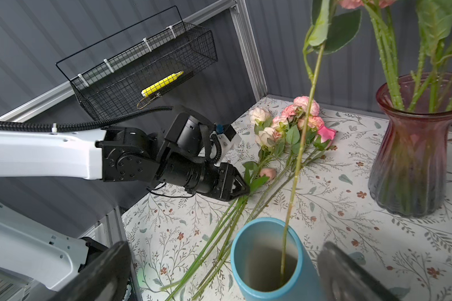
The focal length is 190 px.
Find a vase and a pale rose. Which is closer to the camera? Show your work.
Vase: at (293, 300), depth ≈ 16.5 cm
Pale rose: at (301, 101), depth ≈ 56.3 cm
Comparison: 16.5 < 56.3
Closer to the camera: vase
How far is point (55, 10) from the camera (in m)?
0.485
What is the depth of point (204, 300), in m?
0.374
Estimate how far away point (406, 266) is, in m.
0.302
